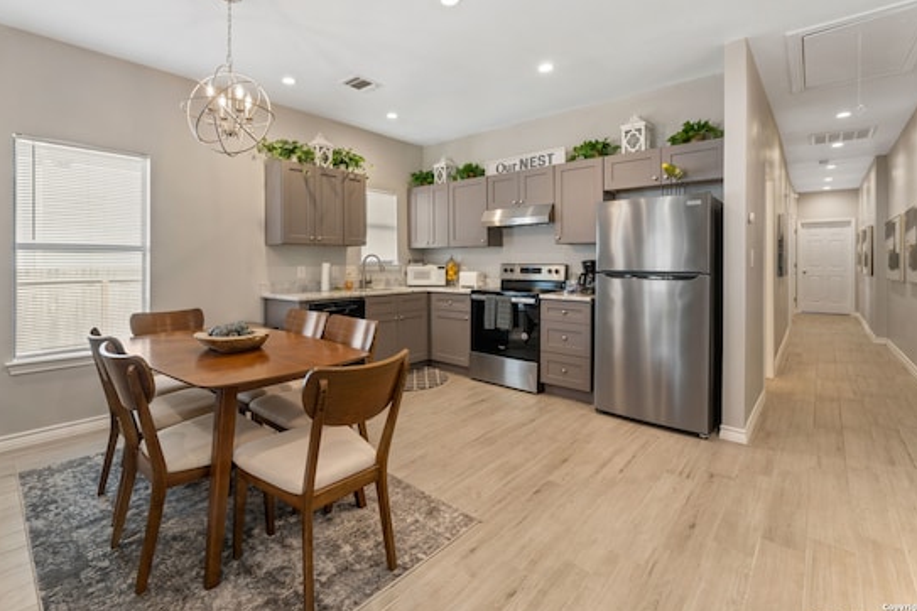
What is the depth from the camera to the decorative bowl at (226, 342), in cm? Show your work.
Edge pixels: (193, 337), (269, 332)
Real size across the view: about 38.4 cm
Size in the image = sqrt((269 - 193)^2 + (337 - 332)^2) = 76 px
Focal length: about 450 px
Distance = focal length * real size / size in the image = 450 * 38.4 / 76 = 227.4 cm
